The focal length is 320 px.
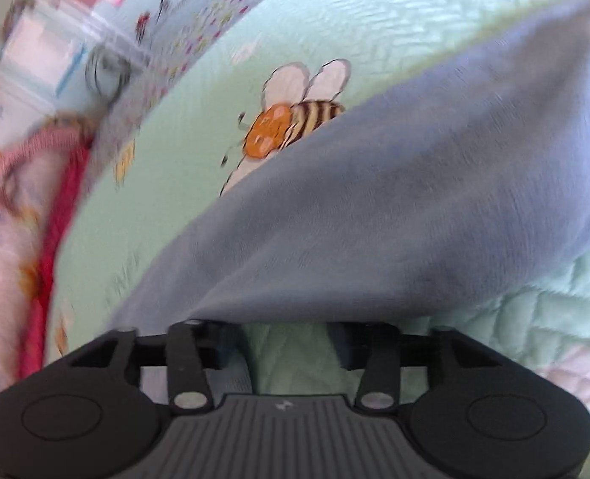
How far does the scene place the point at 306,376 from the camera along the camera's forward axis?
14.8 centimetres

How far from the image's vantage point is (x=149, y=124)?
520mm

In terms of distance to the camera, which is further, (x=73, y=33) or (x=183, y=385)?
(x=73, y=33)

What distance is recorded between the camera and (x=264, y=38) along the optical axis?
35.2cm

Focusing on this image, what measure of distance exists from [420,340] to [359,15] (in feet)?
0.955

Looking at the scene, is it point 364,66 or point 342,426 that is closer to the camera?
point 342,426

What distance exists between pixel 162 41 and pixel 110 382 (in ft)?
6.968

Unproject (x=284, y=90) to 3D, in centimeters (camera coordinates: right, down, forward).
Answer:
(-0.9, -13.4, 26.4)

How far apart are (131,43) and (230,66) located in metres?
1.758

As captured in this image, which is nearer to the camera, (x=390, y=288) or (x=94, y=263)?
(x=390, y=288)

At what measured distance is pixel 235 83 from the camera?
0.340 metres

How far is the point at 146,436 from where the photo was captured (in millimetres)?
43

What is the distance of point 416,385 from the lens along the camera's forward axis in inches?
4.14

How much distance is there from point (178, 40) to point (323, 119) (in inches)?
35.03

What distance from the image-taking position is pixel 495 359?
6.5cm

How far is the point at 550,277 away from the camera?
0.095m

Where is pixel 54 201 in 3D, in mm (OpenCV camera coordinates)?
(-786, -122, 813)

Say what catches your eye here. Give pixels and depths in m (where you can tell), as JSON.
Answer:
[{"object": "bedspread", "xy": [182, 177], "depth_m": 0.325}, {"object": "garment", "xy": [369, 220]}]
